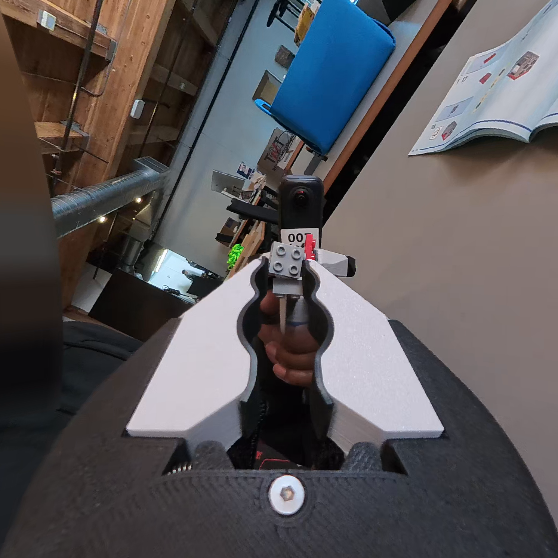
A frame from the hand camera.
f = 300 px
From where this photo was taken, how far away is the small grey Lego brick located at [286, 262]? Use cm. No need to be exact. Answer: 15cm.
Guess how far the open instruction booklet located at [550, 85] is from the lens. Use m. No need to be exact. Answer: 0.22m from the camera.
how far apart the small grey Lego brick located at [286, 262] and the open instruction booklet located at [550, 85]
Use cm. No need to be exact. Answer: Around 24cm, point to point.
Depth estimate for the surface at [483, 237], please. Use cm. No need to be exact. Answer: I'd say 22cm.
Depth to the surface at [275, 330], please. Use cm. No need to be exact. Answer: About 26cm.
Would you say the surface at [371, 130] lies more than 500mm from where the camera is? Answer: Yes
